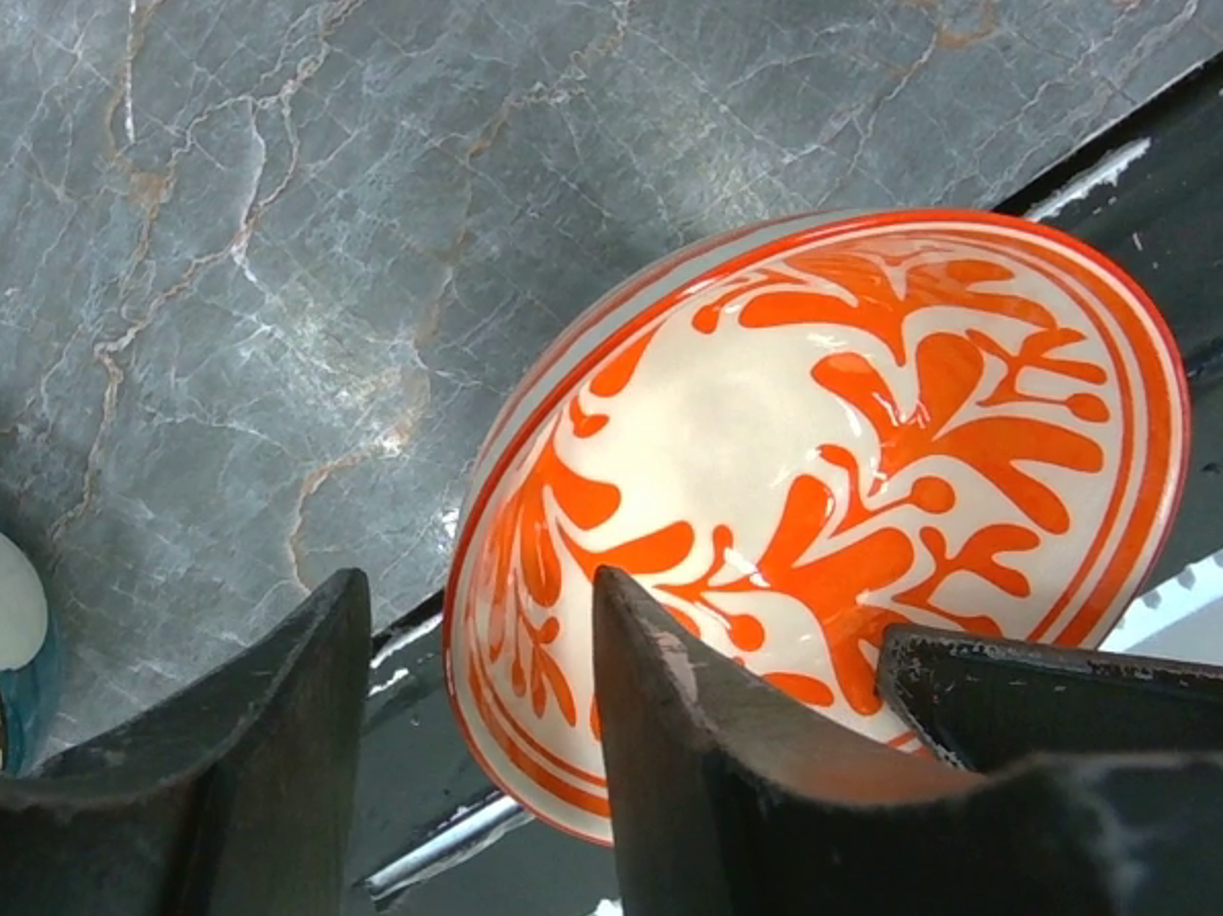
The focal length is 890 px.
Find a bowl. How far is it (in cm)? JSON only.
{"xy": [847, 429], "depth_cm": 16.3}
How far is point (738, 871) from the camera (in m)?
0.06
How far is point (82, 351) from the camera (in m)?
0.24
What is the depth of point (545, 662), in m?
0.16
